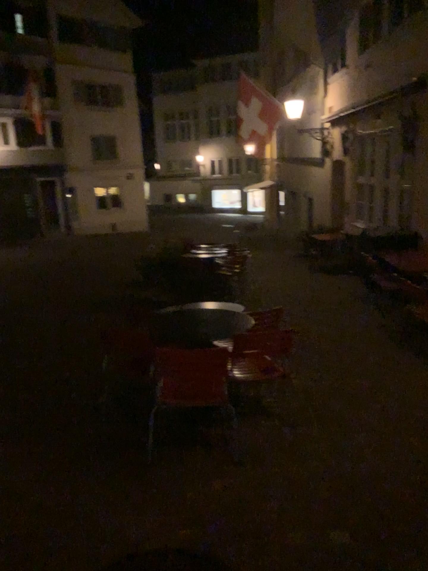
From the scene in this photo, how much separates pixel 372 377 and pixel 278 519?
2082 mm

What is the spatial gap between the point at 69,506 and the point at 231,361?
127cm

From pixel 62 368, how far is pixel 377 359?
296cm

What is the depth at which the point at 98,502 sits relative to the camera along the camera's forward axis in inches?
98.2

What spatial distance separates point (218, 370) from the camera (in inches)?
117

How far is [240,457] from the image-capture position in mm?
2918

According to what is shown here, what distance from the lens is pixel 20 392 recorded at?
12.9 feet

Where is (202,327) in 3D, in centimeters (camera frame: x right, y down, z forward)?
(-7, 32, 315)

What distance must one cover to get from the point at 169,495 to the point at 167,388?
0.65 metres

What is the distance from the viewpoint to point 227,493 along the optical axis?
2561mm

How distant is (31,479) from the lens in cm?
271

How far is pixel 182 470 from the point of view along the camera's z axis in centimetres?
279

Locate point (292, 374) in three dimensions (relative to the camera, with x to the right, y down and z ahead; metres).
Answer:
(0.70, 0.85, 4.26)

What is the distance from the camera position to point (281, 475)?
8.94 feet

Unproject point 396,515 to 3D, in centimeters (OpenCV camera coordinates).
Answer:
(91, 116, 236)

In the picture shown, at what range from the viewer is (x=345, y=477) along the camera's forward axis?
2.69m
